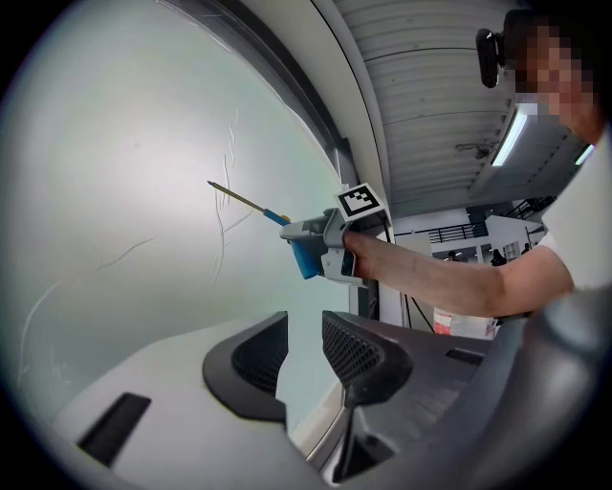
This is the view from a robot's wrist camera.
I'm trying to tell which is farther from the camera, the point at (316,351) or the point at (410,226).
The point at (410,226).
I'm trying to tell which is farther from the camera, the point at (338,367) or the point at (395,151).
The point at (395,151).
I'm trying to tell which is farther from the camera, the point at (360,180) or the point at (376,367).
The point at (360,180).
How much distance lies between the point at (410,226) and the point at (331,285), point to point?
318.1cm.
